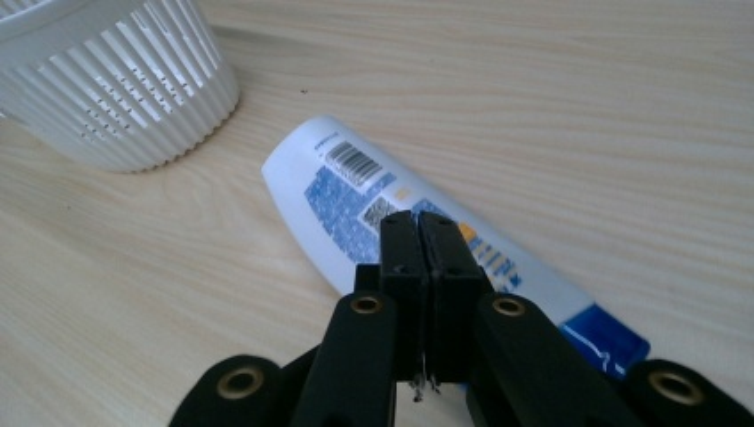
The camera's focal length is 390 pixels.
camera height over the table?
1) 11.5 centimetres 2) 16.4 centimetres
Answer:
2
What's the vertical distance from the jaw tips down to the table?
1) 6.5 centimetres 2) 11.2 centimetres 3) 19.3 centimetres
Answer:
1
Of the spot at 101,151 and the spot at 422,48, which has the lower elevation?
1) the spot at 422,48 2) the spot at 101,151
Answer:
1
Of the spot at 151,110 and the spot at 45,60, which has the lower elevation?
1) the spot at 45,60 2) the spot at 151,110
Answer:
2
